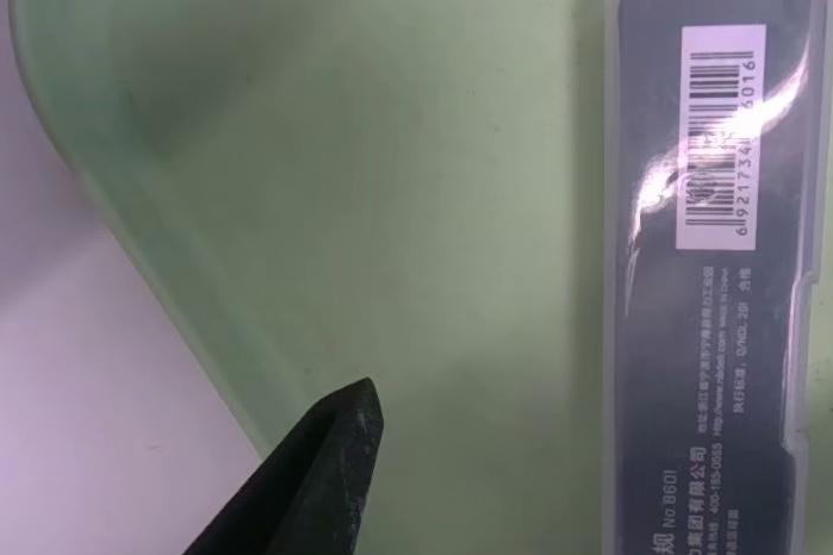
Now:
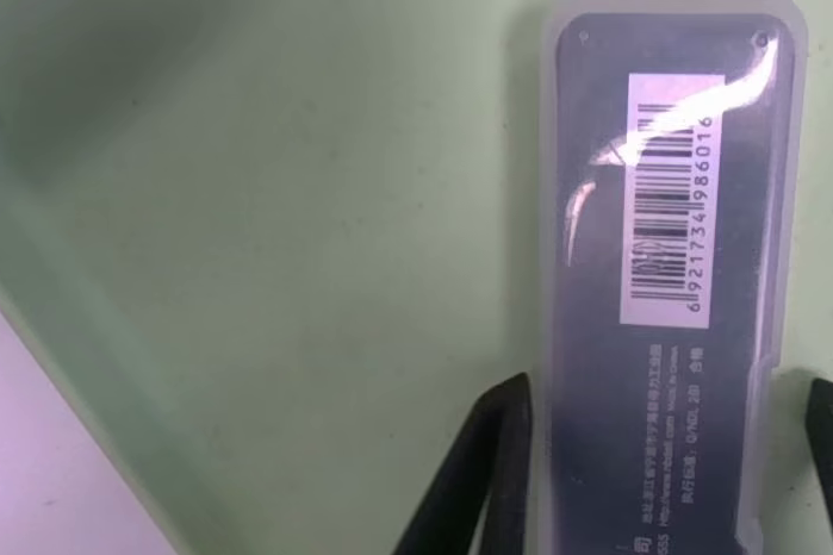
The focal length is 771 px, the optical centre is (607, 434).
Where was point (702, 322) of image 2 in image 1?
[749, 244]
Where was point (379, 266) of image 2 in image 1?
[458, 215]
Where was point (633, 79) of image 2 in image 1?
[686, 31]
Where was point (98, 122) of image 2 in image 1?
[216, 97]
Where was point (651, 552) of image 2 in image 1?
[705, 460]
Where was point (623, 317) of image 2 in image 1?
[679, 242]
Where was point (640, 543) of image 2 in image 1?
[696, 453]
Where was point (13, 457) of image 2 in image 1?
[125, 404]
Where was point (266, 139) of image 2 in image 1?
[361, 107]
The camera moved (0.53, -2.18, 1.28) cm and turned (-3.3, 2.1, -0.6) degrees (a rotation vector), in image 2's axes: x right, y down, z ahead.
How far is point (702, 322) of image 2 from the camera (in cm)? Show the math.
Match in image 1: (749, 244)
Lens distortion: small
Corrected for the turn = (749, 244) rotated by (3.3, -2.1, 0.6) degrees = (724, 199)
Shift in y = 199 − 322 = -123 px
Pixels from centre = 199 − 434 = -235 px
Depth = (focal length × move down − pixels from centre × move ahead) / shift = (771 × (-2.18) − (-235) × 1.28) / (-123) = (-1680.78 − (-300.8)) / (-123) = -1379.98 / (-123) = 11.2 cm
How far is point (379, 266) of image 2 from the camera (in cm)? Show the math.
Match in image 1: (458, 215)
Lens distortion: small
Corrected for the turn = (458, 215) rotated by (3.3, -2.1, 0.6) degrees = (428, 162)
Shift in y = 162 − 266 = -104 px
Pixels from centre = 162 − 434 = -272 px
Depth = (focal length × move down − pixels from centre × move ahead) / shift = (771 × (-2.18) − (-272) × 1.28) / (-104) = (-1680.78 − (-348.16)) / (-104) = -1332.62 / (-104) = 12.8 cm
